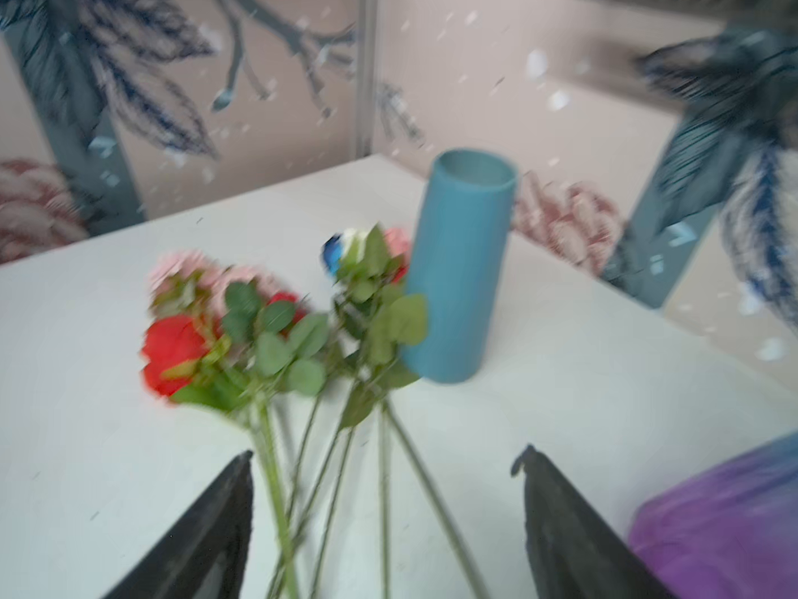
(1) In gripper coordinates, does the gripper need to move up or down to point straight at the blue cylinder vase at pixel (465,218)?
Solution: down
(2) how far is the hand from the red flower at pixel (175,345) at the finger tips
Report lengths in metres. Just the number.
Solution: 0.330
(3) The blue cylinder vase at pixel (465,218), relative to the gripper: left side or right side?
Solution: right
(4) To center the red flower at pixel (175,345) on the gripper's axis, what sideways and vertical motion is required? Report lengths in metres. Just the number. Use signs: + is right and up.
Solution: -0.197, -0.144
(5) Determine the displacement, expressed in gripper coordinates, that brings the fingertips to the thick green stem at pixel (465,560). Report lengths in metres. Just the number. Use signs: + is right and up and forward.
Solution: 0.059, -0.236, 0.098
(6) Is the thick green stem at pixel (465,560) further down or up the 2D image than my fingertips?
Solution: down
